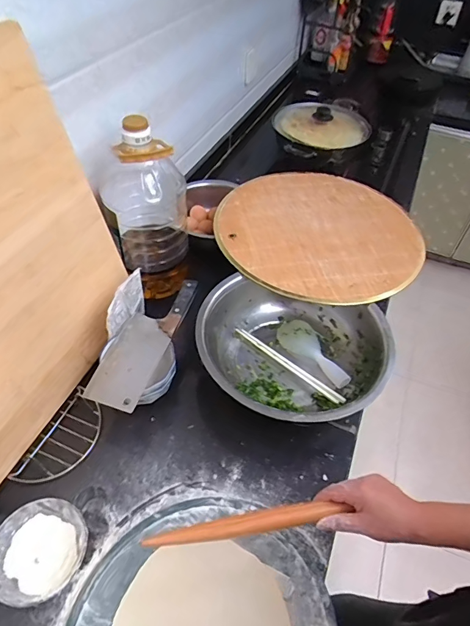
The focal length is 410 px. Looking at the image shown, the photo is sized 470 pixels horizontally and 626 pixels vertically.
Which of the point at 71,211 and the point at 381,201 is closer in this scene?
the point at 71,211

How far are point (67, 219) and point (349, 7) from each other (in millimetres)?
1584

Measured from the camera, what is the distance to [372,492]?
1.636 ft

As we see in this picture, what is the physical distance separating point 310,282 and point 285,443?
30.7 cm

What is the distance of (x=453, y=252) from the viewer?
2.066 m

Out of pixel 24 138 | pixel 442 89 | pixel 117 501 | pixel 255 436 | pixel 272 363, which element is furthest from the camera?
pixel 442 89

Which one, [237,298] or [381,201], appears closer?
[237,298]

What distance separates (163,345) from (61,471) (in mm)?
253

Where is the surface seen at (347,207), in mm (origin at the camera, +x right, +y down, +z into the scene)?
(267, -251, 974)

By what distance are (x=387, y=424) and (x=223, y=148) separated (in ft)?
4.020

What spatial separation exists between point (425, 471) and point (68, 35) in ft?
5.729

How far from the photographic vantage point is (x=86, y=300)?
72.8 centimetres

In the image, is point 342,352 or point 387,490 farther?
point 342,352

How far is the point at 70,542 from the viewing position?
56.2cm

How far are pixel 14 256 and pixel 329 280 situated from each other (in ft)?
1.802

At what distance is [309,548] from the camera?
1.924 ft

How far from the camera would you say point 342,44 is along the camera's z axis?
1.646 m

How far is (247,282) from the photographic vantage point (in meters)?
0.822

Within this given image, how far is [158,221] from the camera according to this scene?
85.5 centimetres

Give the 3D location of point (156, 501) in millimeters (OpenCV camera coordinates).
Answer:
(-119, 287, 622)

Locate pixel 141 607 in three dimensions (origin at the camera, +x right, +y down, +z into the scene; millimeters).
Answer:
(-116, 366, 507)

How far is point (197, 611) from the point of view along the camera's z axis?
516mm

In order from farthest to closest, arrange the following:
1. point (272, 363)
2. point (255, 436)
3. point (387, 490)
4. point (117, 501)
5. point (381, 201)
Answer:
point (381, 201) > point (272, 363) > point (255, 436) > point (117, 501) > point (387, 490)
